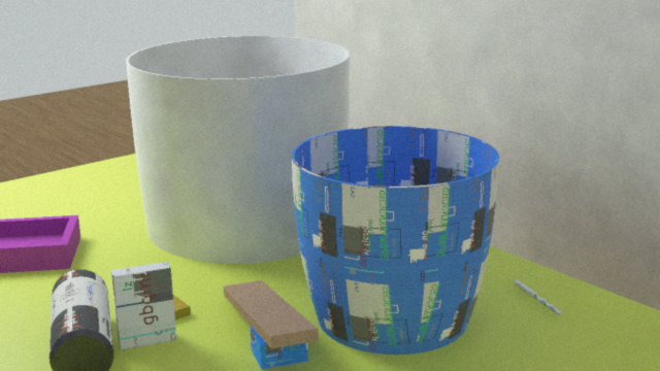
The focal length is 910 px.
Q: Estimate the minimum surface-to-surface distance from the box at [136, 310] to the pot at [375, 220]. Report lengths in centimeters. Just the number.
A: 11.9
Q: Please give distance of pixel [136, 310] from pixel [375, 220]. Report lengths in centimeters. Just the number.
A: 24.0
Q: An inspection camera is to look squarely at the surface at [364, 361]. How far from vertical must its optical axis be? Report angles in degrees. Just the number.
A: 0
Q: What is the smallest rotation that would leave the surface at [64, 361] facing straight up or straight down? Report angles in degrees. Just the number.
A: 90
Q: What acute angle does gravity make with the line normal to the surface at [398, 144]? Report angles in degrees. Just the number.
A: 89
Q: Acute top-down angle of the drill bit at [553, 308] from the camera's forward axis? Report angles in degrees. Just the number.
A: 22
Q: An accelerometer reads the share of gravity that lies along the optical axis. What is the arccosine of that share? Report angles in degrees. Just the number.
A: 71
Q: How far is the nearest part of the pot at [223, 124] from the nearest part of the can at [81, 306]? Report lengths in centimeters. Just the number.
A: 14.4
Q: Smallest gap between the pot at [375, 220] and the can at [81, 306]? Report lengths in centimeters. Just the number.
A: 18.2
